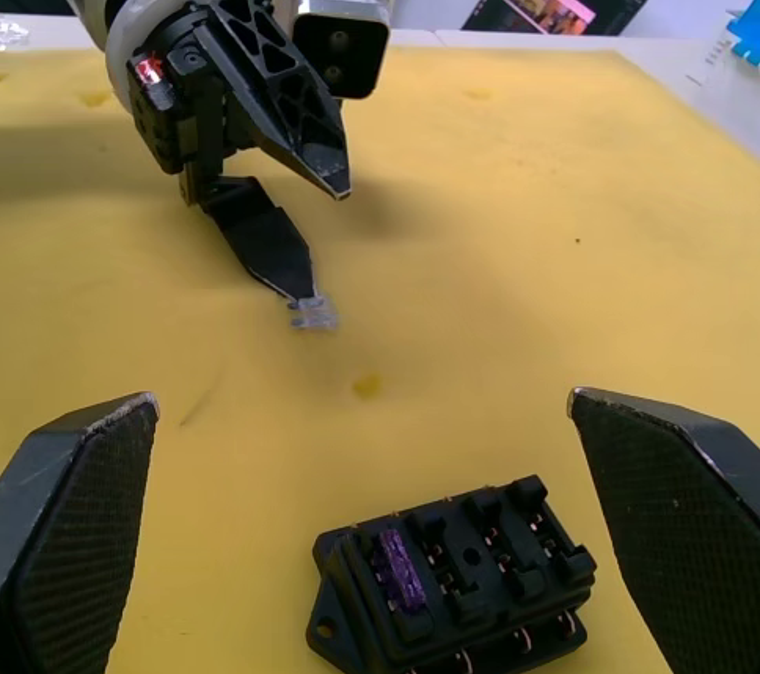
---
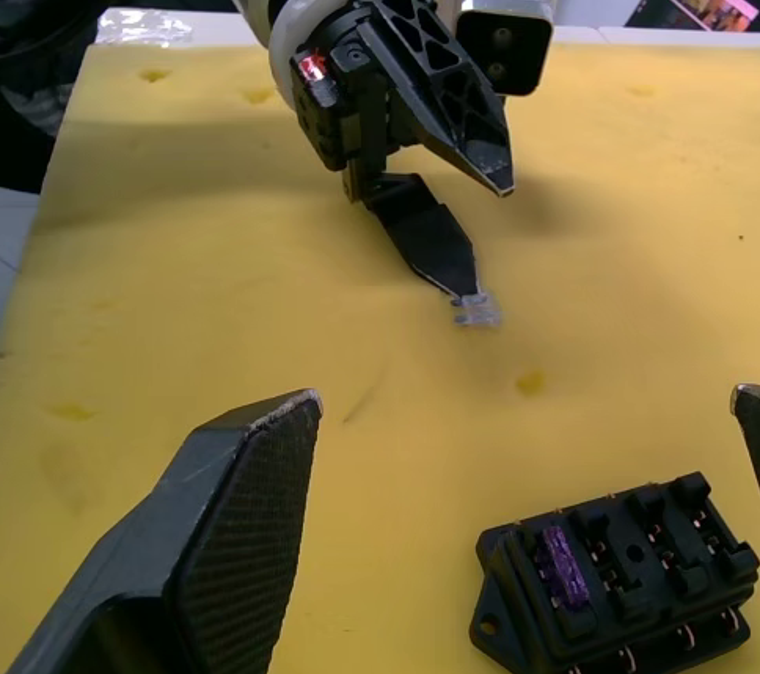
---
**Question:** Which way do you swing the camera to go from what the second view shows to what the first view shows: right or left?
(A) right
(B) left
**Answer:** A

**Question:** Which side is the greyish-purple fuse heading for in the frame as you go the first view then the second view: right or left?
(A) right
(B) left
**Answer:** A

